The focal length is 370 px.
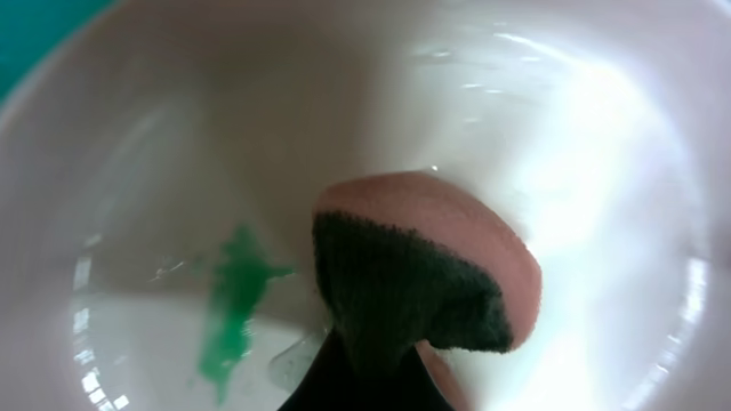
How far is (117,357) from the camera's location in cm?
10.4

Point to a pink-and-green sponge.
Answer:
(417, 268)

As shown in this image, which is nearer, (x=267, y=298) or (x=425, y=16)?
(x=425, y=16)

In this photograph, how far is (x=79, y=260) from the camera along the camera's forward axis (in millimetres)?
93

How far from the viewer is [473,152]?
9.9 centimetres

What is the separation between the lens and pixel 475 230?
0.333 feet

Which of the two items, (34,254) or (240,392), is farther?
(240,392)

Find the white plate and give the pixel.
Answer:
(548, 136)

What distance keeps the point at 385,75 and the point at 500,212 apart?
5.0 cm

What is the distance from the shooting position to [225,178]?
0.317ft

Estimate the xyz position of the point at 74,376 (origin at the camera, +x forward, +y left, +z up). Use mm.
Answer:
(101, 80, -47)

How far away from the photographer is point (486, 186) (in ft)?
0.33

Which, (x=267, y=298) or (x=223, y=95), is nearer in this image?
(x=223, y=95)

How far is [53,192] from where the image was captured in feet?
0.28

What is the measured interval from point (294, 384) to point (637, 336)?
0.11 metres

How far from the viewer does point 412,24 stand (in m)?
0.08

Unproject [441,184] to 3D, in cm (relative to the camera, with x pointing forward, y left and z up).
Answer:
(10.2, -2.0, 0.6)

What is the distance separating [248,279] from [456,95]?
0.250ft
